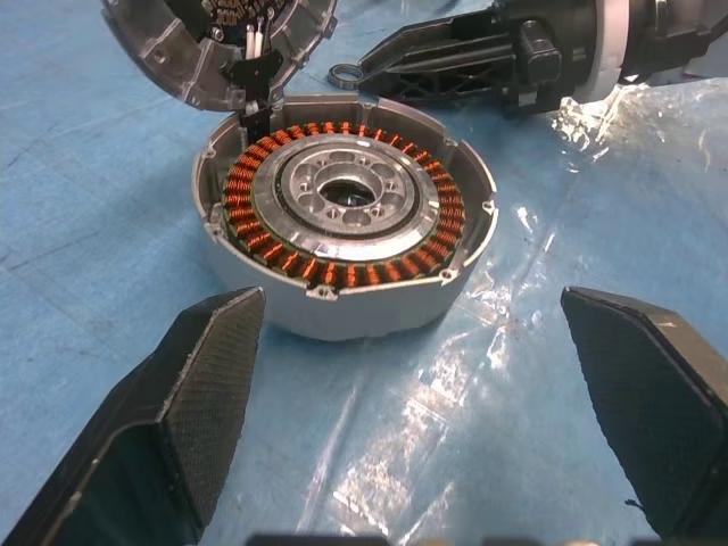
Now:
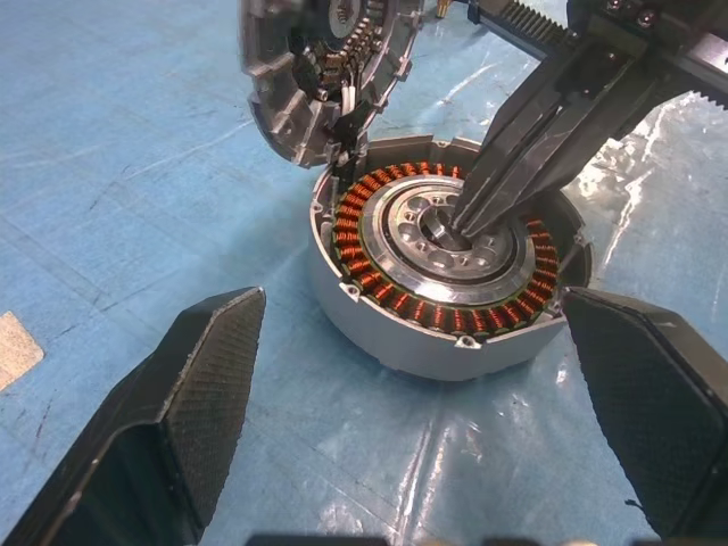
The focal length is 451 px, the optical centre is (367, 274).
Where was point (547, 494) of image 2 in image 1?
[471, 463]
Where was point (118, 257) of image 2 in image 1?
[35, 215]
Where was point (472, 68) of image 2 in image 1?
hidden
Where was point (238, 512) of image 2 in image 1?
hidden
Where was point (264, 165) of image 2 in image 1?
[204, 129]
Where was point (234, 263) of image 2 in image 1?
[161, 225]
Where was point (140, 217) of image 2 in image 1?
[64, 176]
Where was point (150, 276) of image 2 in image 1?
[68, 236]
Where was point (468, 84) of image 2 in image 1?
hidden
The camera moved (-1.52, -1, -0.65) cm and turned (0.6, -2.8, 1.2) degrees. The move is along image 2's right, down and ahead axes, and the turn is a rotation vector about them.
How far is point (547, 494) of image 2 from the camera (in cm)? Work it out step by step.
Match in image 1: (471, 463)
Lens distortion: small
With the camera's turn undone = (471, 463) rotated by (-0.6, 2.8, -1.2) degrees = (499, 469)
Shift in x = 499 - 547 = -48 px
Pixels from centre = 499 - 367 = 132 px
Depth = (focal length * move right - pixels from centre * move ahead) / shift = (451 * (-1.52) - 132 * (-0.65)) / (-48) = (-685.52 - (-85.8)) / (-48) = -599.72 / (-48) = 12.5 cm
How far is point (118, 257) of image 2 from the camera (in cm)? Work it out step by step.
Match in image 1: (35, 215)
Lens distortion: too large to triangulate
Depth: about 16.2 cm
